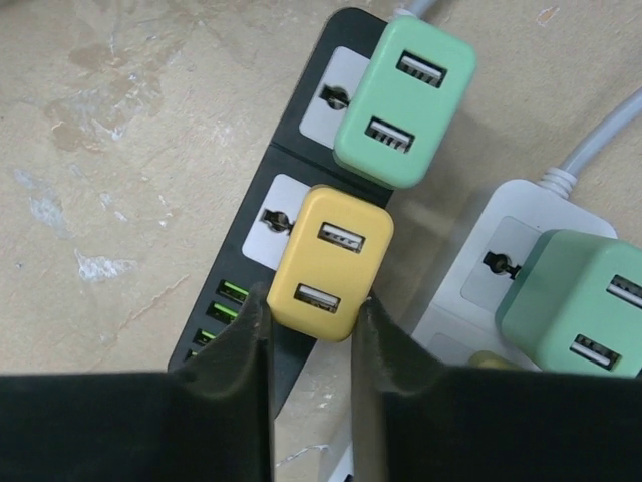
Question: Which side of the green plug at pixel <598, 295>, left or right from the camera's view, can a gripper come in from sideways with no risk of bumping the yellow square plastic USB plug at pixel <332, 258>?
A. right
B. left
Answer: A.

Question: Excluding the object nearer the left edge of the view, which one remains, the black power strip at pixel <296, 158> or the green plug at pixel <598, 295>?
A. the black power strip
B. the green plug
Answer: B.

